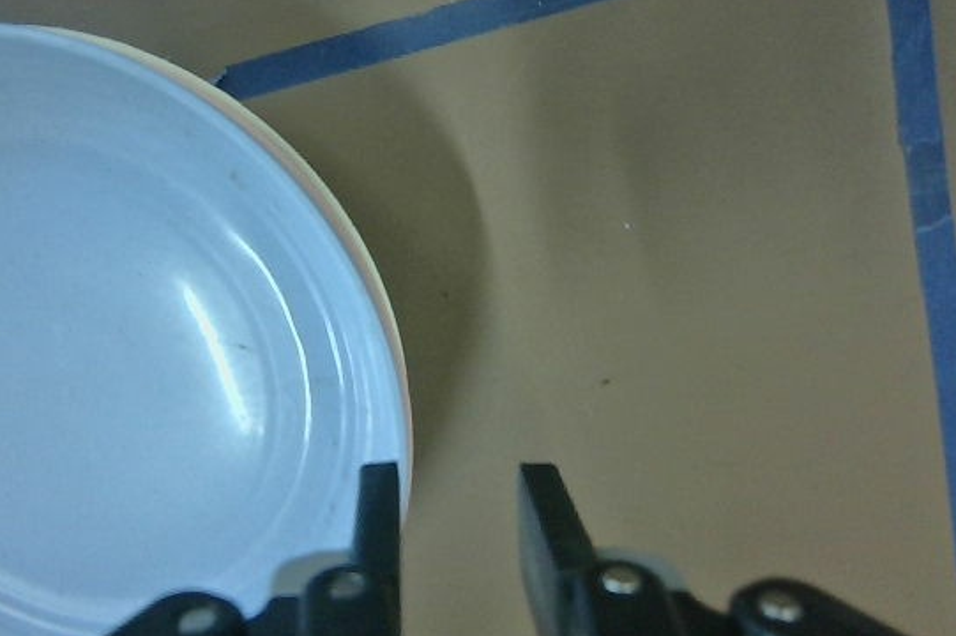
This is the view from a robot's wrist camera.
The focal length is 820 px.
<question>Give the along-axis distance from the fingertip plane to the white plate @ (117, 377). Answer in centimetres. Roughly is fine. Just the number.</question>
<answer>8</answer>
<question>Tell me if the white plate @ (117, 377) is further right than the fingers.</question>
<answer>no</answer>
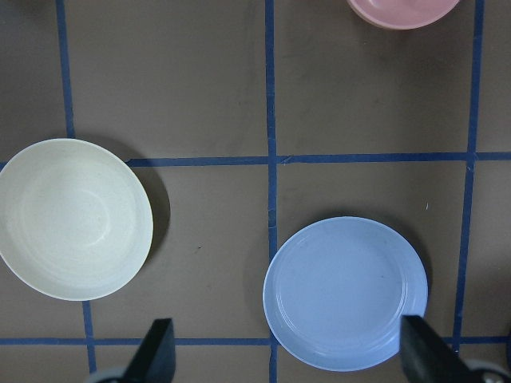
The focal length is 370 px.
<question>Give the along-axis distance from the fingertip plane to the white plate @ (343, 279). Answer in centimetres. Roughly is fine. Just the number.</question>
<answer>31</answer>
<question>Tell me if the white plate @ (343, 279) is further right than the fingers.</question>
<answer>yes</answer>
